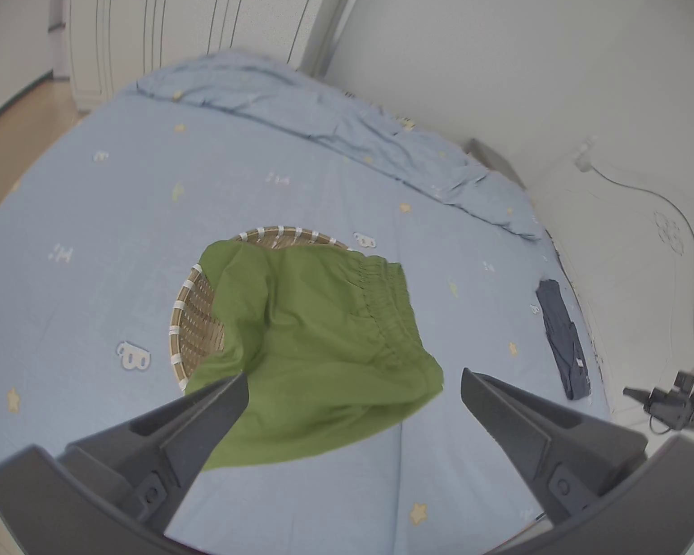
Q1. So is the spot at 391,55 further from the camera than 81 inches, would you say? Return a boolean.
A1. False

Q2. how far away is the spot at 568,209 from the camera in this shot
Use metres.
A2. 0.944 metres.

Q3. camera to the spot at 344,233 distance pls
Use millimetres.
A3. 462 millimetres.

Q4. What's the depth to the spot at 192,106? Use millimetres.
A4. 486 millimetres.

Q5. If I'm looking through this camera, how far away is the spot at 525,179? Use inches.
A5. 52.3 inches.

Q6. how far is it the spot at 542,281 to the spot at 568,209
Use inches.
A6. 26.5 inches.

